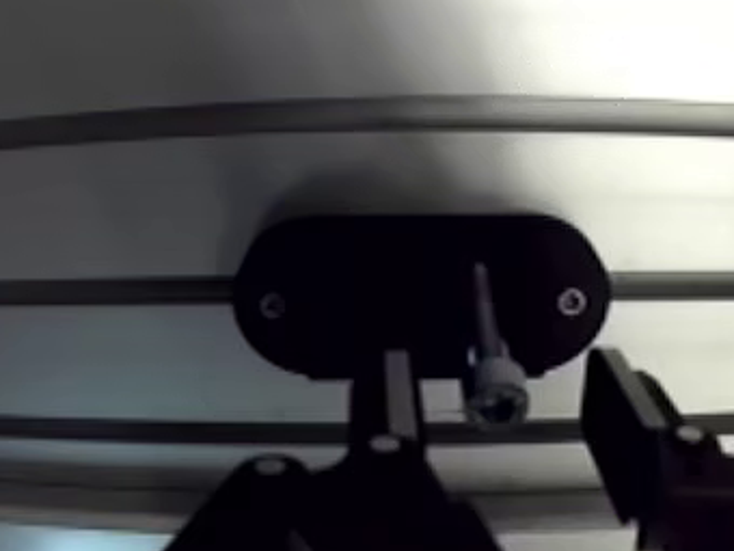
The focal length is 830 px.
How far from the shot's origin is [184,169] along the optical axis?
22.2 centimetres

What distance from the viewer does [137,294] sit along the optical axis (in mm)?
242

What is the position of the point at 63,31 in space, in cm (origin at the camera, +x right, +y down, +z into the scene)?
(-8.1, -6.6, 20.6)

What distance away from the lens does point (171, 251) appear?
0.231 m

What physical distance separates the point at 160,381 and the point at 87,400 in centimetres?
2.7

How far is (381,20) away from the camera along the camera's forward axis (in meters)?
0.203

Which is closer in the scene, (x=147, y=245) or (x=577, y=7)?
(x=577, y=7)

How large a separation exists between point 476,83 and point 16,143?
0.426 ft

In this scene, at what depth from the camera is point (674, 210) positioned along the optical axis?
22.1cm

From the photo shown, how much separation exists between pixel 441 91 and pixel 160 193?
81mm

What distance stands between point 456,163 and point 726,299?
0.093 meters

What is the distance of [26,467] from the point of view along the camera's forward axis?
0.875ft

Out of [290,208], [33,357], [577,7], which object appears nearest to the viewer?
[577,7]

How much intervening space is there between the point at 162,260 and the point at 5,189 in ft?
0.171

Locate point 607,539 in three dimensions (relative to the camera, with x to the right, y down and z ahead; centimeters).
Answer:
(8.0, 8.7, 25.8)

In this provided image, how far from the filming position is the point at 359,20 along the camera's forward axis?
0.204 metres

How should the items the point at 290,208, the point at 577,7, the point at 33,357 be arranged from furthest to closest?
the point at 33,357 → the point at 290,208 → the point at 577,7

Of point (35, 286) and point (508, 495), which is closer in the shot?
point (35, 286)

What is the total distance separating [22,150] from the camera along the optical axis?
219 millimetres

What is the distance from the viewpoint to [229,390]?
248 millimetres

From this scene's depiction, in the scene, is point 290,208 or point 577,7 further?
point 290,208

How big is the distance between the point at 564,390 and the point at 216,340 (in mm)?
106

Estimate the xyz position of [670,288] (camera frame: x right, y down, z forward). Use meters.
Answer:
(0.091, 0.003, 0.236)
